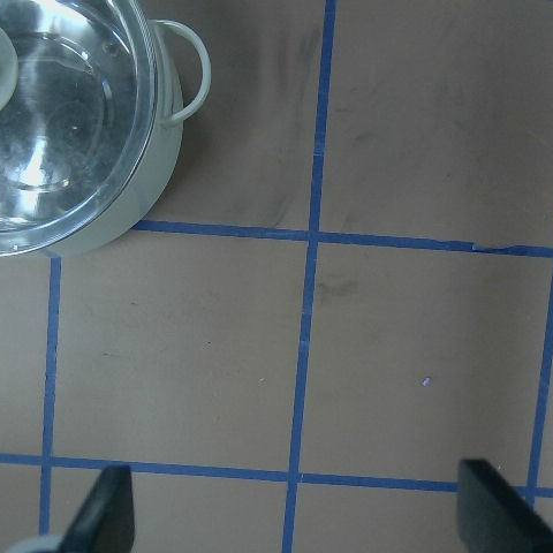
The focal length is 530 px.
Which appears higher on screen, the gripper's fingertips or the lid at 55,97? the lid at 55,97
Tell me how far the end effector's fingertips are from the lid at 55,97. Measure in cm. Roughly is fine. ~35 centimetres
